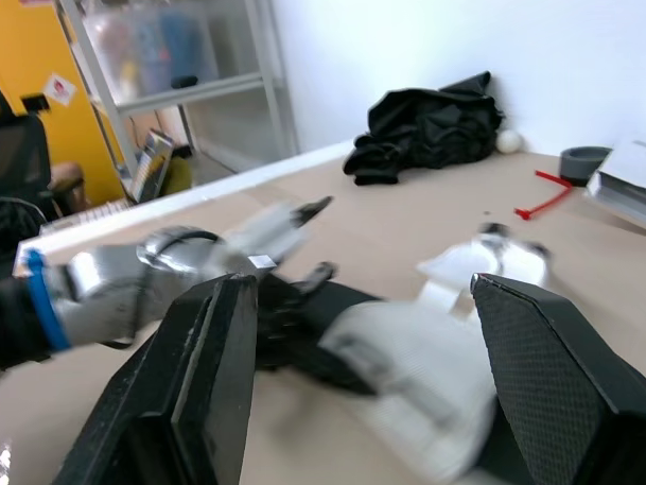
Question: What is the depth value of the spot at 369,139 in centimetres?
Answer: 73.6 centimeters

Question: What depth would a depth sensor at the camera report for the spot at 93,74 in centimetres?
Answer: 107.9 centimeters

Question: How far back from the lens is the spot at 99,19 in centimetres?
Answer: 113.3 centimeters

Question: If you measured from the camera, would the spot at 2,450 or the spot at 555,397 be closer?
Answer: the spot at 555,397

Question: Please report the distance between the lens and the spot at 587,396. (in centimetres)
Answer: 6.1 centimeters

